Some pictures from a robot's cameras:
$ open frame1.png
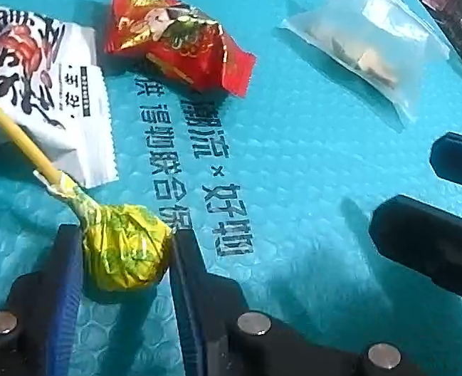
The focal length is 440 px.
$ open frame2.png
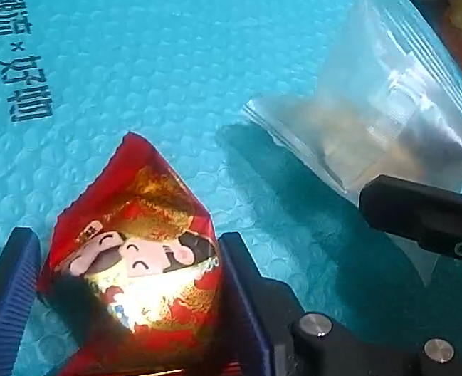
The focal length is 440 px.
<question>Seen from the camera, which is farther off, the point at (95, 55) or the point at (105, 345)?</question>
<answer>point at (95, 55)</answer>
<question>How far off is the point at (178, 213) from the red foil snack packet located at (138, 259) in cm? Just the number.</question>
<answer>1.6</answer>
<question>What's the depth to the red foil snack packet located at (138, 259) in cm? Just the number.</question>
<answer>10.2</answer>
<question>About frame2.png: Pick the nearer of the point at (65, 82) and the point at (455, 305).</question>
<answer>point at (65, 82)</answer>
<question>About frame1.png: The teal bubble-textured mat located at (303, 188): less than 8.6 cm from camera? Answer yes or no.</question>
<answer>No.</answer>
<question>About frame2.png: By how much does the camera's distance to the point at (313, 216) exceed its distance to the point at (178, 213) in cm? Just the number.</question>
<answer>5.5</answer>
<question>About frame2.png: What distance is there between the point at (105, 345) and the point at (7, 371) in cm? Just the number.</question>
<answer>2.5</answer>
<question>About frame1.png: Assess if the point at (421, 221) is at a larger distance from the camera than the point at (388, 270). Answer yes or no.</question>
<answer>No.</answer>
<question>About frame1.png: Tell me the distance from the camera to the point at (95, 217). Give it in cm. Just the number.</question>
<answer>11.6</answer>
